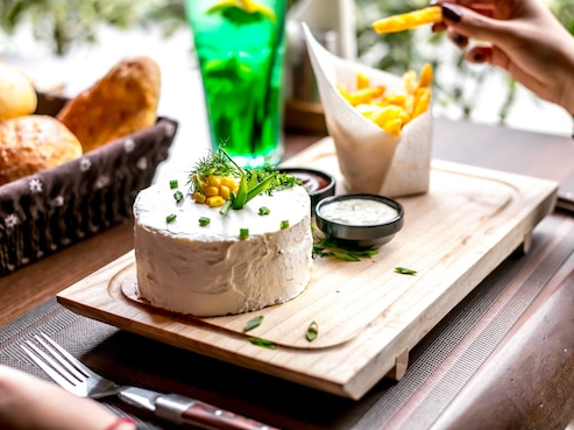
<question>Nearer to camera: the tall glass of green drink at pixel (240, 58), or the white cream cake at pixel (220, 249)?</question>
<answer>The white cream cake, it seems.</answer>
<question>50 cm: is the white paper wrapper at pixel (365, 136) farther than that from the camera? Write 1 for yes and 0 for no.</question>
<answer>1</answer>
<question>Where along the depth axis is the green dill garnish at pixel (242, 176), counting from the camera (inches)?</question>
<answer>The camera is 34.0 in from the green dill garnish at pixel (242, 176).</answer>
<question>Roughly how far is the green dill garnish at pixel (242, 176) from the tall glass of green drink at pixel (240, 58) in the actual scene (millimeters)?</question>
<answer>Around 239 mm, point to point.</answer>
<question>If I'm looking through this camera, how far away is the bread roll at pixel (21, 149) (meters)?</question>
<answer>Around 0.958 m.</answer>
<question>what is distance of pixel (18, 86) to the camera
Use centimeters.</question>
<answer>102.5 cm, roughly.</answer>
